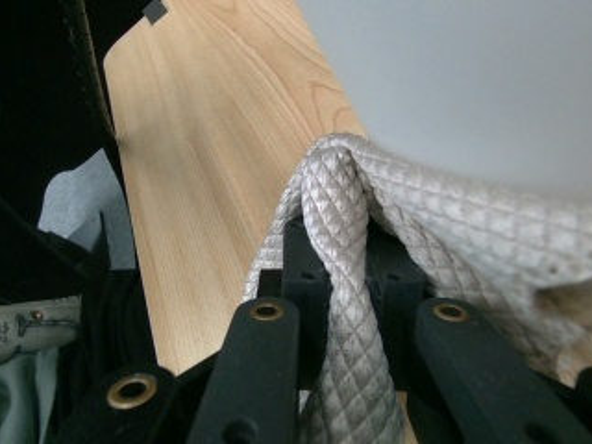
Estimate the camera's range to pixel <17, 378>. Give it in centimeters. About 28cm
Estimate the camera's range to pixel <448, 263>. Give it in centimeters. About 8cm
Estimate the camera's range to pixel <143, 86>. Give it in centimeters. About 32cm
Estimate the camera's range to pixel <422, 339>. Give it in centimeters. About 6cm
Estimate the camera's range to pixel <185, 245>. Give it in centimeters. About 20cm
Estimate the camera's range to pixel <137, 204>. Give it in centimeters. About 24cm
